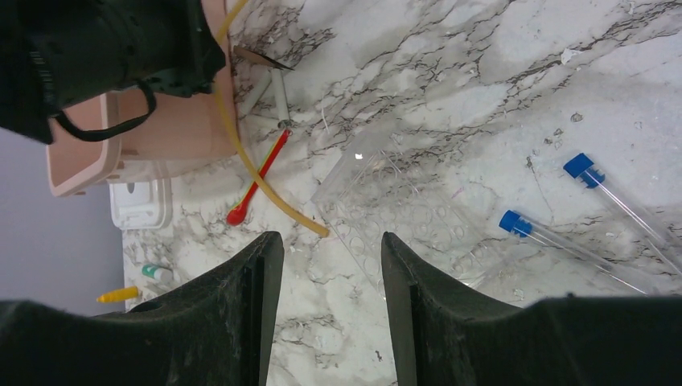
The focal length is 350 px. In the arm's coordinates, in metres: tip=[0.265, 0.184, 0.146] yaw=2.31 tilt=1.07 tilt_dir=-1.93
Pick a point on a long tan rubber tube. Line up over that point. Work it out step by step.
Long tan rubber tube: pixel (318, 228)
Where the gripper would land: (454, 223)
Error right in the image ≈ -0.132 m
Error up in the image ≈ -0.008 m
Image right, in the arm's axes = (cos(yaw), sin(yaw)) = (cos(2.31), sin(2.31)) = (-0.674, 0.739)
Image up, in the arm's axes = (-sin(yaw), cos(yaw)) = (-0.739, -0.674)
Move = error right × image right + error up × image up = -0.132 × (-0.674, 0.739) + (-0.008) × (-0.739, -0.674) = (0.095, -0.092) m
Goal = tip + move = (0.265, 0.184) + (0.095, -0.092) = (0.360, 0.092) m
Distance to move = √(0.095² + (-0.092)²) = 0.132 m
Already lined up (within 0.02 m)? 0.132 ≥ 0.02, so no
